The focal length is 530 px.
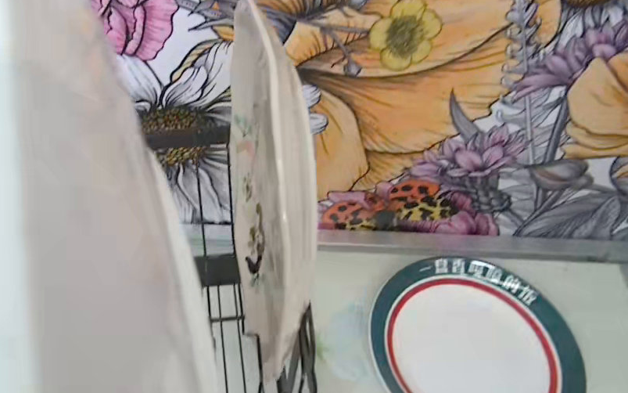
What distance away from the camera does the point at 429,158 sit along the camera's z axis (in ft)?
1.969

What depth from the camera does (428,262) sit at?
615 mm

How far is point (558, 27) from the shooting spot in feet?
1.626

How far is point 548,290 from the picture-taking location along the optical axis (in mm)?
637

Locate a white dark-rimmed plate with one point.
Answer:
(84,279)

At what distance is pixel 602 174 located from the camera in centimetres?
63.1

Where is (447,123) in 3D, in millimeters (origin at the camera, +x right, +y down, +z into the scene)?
(124, -66, 565)

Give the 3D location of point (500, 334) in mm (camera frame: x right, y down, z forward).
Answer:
(180, 133, 588)

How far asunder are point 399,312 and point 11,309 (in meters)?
0.564

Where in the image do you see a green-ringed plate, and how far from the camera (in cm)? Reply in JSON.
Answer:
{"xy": [477, 355], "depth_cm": 57.1}

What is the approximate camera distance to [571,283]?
649 mm

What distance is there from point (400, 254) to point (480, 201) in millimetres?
105

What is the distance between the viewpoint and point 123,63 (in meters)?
0.483

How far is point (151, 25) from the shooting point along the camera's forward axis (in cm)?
45.8

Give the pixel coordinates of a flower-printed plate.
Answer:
(270, 212)
